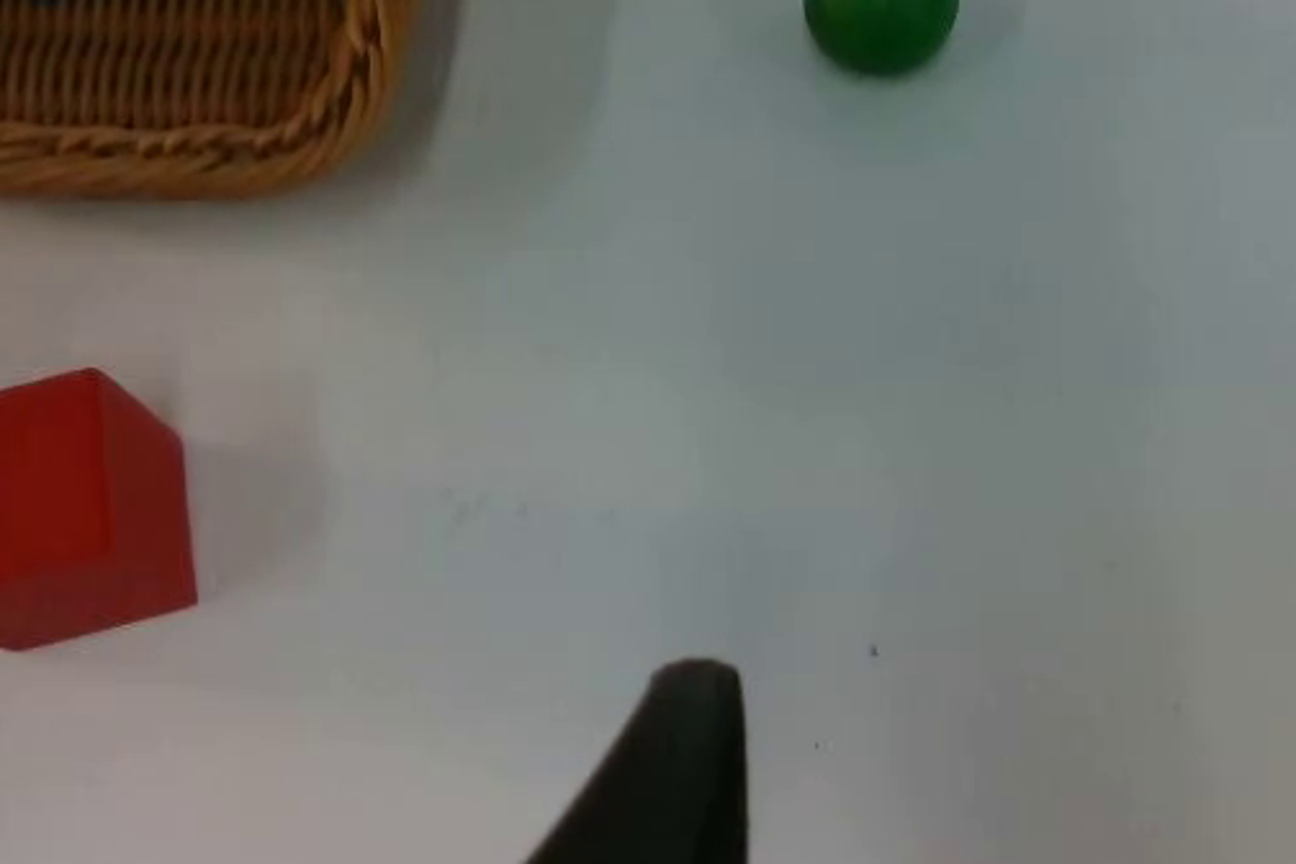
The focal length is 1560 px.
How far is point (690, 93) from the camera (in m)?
0.462
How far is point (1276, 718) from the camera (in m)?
0.382
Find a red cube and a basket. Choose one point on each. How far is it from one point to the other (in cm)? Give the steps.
Red cube: at (91, 541), depth ≈ 35.7 cm
Basket: at (217, 65), depth ≈ 45.2 cm
Offset across the image ≈ 12.5 cm
Depth offset = 45.2 - 35.7 = 9.5 cm
Distance = √(offset across the image² + depth offset²) = √(12.5² + 9.5²) = 15.7 cm
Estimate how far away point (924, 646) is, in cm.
39.2
